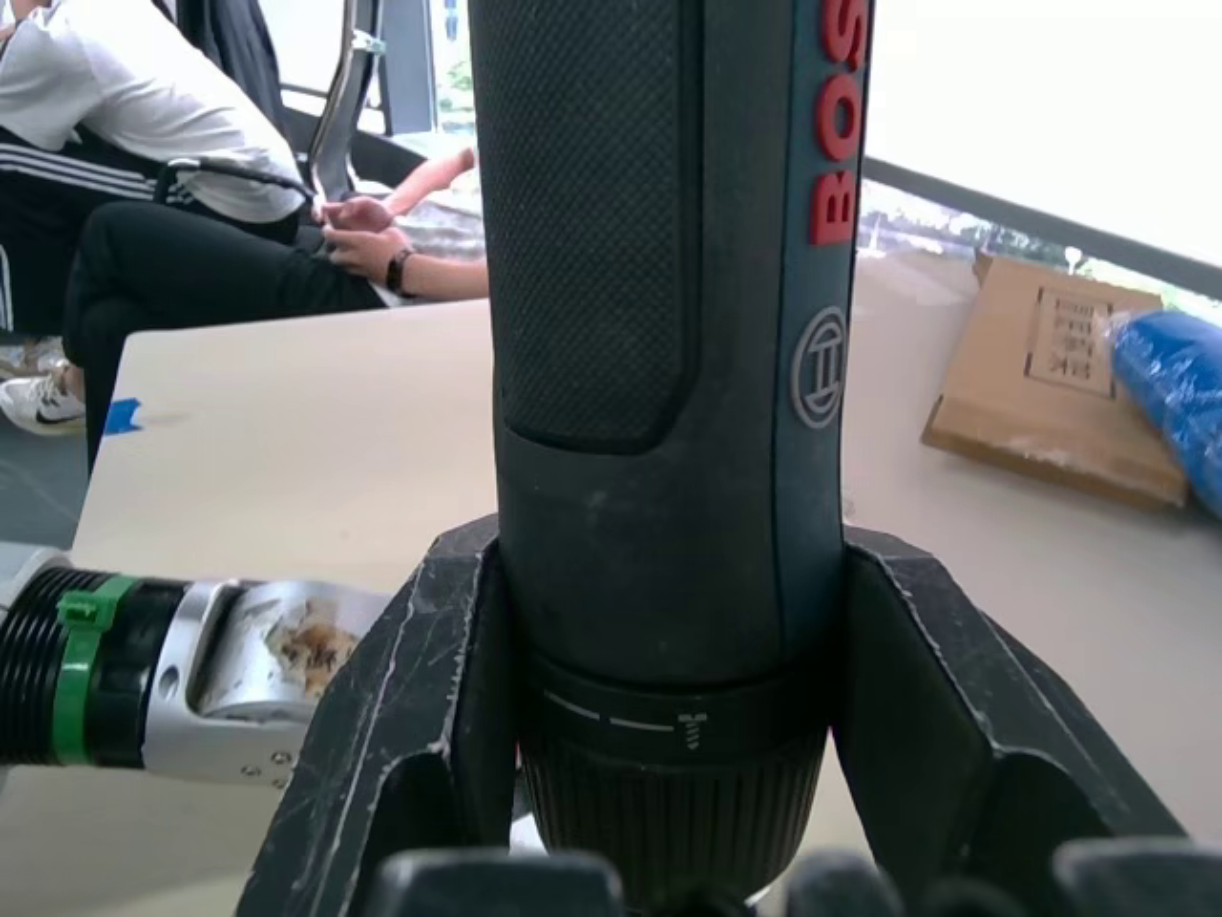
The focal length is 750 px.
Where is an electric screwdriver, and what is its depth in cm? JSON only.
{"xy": [673, 144], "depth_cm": 5.8}
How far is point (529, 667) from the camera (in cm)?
8.0
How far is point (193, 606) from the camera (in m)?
0.21
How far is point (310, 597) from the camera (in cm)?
22.8
